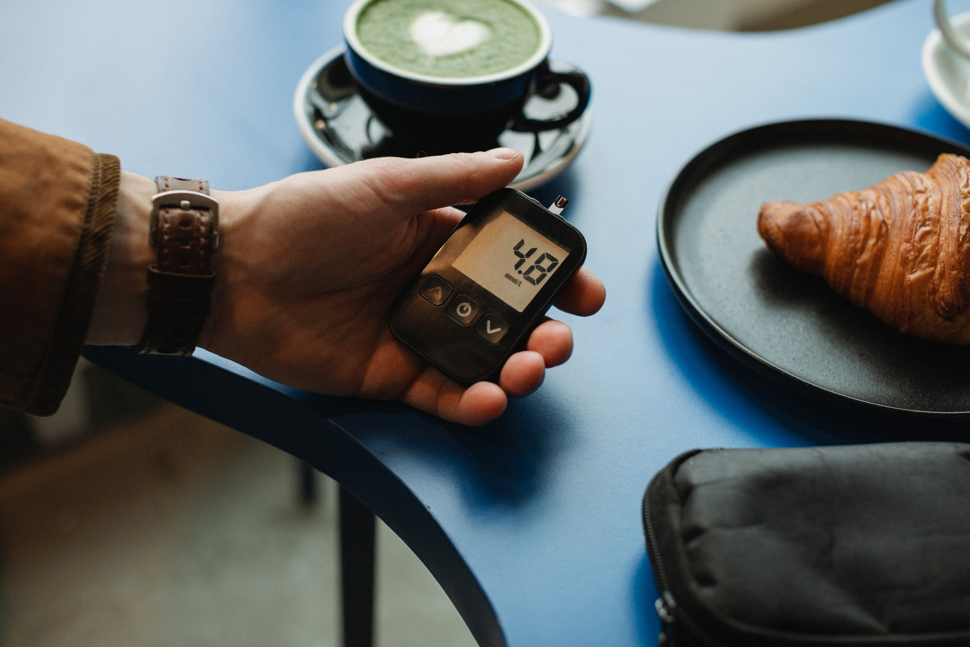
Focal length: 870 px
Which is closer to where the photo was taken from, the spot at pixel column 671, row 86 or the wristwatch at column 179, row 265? The wristwatch at column 179, row 265
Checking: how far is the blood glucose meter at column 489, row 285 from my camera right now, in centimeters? About 32.1cm
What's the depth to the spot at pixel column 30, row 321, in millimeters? About 288mm
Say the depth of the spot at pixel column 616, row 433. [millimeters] About 315mm
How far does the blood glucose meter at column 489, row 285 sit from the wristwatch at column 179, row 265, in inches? About 4.4in
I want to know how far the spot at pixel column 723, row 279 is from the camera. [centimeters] About 35.8cm
